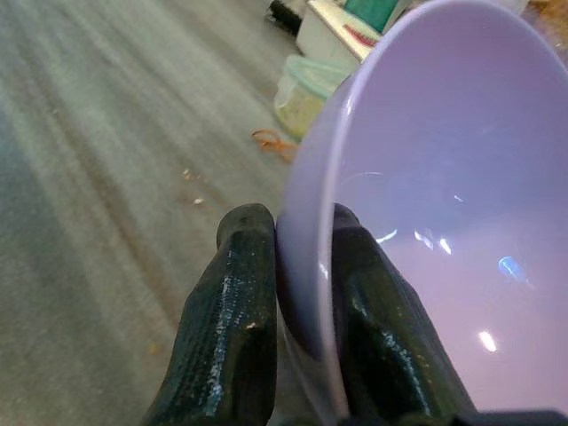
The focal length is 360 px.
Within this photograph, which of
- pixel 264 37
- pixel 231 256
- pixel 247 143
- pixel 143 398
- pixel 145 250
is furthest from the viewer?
pixel 264 37

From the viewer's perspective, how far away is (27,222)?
0.419 feet

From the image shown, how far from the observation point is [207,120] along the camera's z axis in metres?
0.224

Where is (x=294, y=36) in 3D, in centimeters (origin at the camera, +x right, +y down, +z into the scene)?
(1.4, -21.1, 44.3)

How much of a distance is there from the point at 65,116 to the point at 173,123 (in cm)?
5.4

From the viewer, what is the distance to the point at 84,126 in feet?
0.576

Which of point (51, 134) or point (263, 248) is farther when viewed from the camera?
point (51, 134)

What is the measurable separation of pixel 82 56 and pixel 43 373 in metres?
0.195

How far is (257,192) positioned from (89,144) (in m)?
0.083

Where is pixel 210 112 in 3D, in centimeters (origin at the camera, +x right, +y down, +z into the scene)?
(-4.7, -6.2, 23.2)

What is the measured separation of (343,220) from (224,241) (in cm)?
2.5

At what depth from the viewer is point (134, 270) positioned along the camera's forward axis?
0.130 meters

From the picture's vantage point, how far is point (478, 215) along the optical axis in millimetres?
157

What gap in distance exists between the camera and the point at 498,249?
6.18 inches

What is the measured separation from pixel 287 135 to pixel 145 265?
0.146 m

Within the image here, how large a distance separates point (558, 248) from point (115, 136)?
0.685 ft

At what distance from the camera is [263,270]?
0.065m

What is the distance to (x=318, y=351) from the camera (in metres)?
0.063

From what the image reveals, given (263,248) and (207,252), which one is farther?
(207,252)

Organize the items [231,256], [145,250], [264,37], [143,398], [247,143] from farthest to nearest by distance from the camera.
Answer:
[264,37] → [247,143] → [145,250] → [143,398] → [231,256]

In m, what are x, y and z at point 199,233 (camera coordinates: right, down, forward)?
(-0.036, 0.011, 0.153)

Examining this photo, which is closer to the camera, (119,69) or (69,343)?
(69,343)

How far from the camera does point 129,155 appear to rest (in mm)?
173
